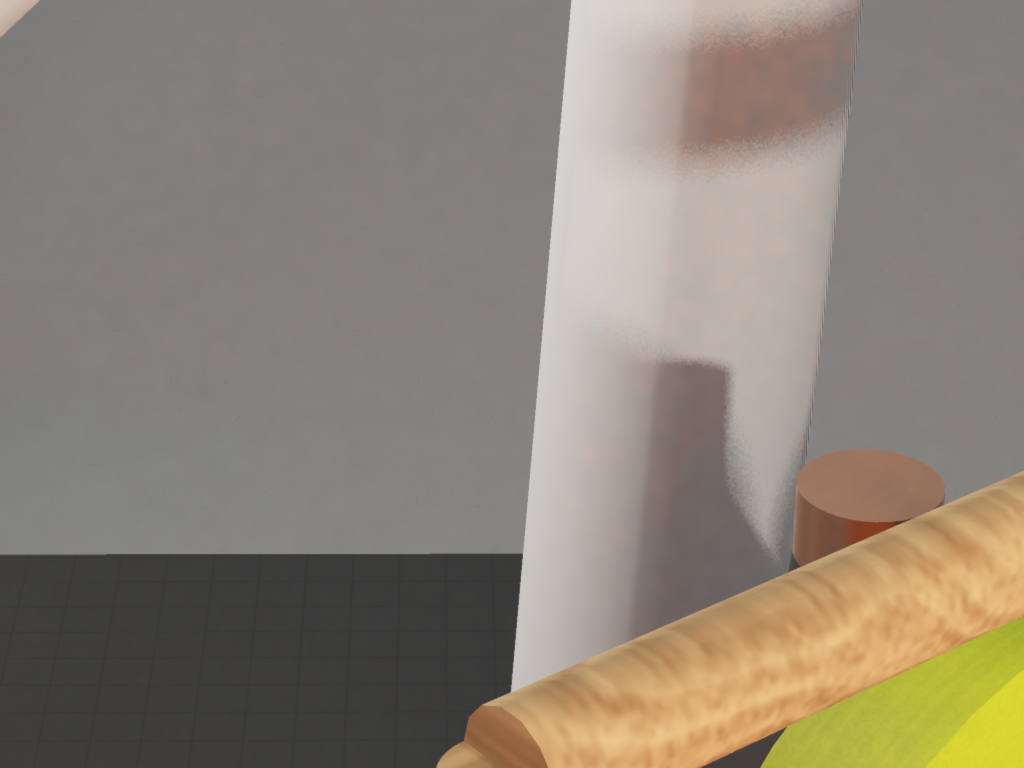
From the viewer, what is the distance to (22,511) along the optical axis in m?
2.783

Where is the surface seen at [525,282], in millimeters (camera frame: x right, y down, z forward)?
(14, -104, 3205)

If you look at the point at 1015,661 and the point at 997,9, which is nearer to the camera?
the point at 1015,661

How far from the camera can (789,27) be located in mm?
720

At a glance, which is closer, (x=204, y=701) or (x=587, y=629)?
(x=587, y=629)

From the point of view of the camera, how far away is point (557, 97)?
3640mm

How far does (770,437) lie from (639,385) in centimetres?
3.6

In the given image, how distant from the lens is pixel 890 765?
1.511 feet

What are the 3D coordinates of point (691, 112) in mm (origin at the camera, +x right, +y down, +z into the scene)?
(41, -63, 725)

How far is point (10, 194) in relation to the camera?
338.4cm

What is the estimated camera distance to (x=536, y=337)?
10.155 ft

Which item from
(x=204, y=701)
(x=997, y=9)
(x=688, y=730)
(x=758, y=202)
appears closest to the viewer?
(x=688, y=730)

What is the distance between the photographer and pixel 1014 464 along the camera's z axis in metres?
2.878

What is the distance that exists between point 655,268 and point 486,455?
84.41 inches

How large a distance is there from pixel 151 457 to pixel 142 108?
826 millimetres

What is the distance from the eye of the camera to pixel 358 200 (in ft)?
11.087

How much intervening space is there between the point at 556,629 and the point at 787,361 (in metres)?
0.092

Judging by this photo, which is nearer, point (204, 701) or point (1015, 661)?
point (1015, 661)

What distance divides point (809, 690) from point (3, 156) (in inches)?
123.15

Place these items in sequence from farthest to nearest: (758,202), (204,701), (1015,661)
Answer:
(204,701)
(758,202)
(1015,661)

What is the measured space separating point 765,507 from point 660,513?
0.090 ft

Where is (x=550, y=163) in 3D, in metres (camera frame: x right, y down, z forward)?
(0.043, -0.244, 3.472)

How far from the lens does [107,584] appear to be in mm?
1192
